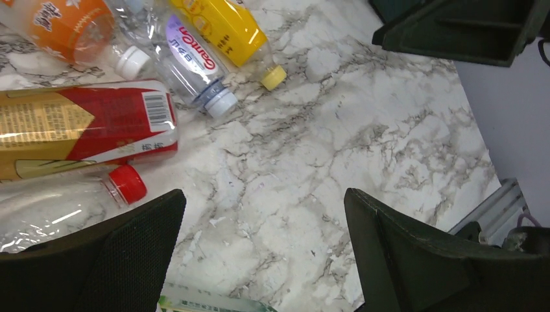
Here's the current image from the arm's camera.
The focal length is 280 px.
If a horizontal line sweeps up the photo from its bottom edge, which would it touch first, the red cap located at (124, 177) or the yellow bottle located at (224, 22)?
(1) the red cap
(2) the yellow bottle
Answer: (1) the red cap
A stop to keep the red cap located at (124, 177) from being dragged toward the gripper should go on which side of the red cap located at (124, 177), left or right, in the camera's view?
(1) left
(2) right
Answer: (2) right
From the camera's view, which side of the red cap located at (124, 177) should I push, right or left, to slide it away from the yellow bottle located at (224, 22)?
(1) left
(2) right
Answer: (2) right
